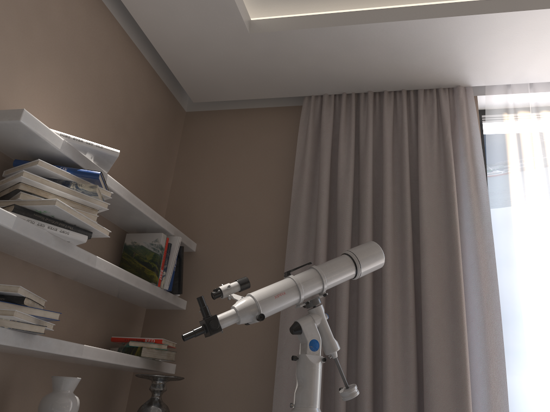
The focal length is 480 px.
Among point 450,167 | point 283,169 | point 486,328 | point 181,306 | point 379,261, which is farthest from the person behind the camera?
point 283,169

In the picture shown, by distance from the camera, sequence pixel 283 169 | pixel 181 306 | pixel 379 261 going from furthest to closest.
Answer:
pixel 283 169 → pixel 181 306 → pixel 379 261

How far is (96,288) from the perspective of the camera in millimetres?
2290

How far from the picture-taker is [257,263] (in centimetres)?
264

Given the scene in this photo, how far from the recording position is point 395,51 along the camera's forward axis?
2.44 metres

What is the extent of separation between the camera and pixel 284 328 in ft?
7.69

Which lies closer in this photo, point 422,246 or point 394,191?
point 422,246

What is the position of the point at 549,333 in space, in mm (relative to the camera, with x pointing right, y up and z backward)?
(1224, -573, -2019)

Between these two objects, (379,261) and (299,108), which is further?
(299,108)

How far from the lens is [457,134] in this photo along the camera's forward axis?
8.36 ft

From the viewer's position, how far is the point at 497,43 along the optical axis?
7.52 feet

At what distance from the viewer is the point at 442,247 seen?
2.25 m

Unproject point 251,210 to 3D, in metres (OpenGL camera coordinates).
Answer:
(-0.13, -0.02, -2.78)

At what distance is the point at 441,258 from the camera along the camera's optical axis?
7.31 feet

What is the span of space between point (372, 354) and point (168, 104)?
188 cm

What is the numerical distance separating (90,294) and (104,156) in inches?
28.8

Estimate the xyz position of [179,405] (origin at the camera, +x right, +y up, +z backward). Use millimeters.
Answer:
(-469, -991, -2443)

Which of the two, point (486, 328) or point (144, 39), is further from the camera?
point (144, 39)

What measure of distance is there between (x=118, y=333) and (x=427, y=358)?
4.89 feet

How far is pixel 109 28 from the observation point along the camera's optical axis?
244 cm

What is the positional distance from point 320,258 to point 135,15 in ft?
4.96

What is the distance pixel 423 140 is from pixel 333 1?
86 cm

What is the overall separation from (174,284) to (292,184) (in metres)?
0.82
